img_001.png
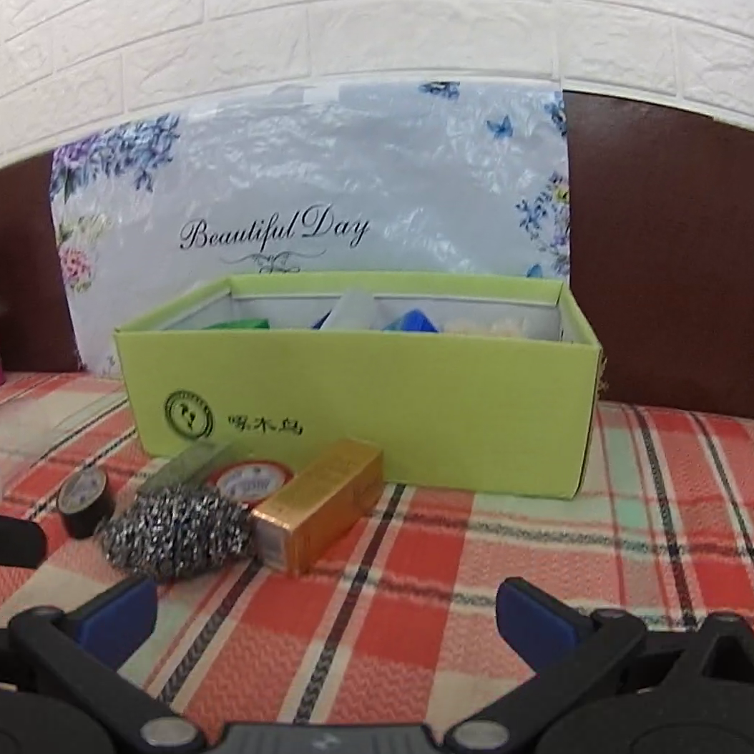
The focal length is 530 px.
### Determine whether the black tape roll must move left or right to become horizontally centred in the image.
right

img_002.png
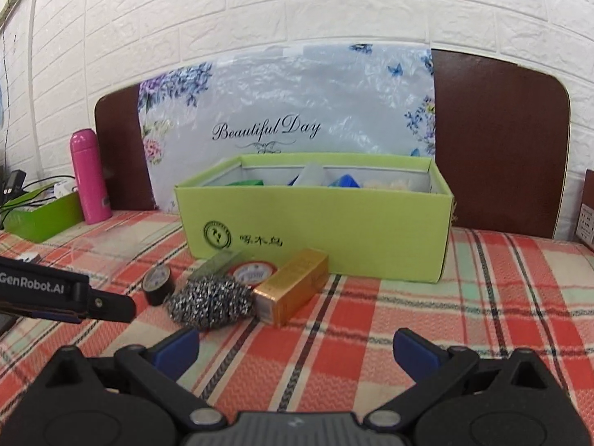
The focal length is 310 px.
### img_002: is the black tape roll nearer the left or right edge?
left

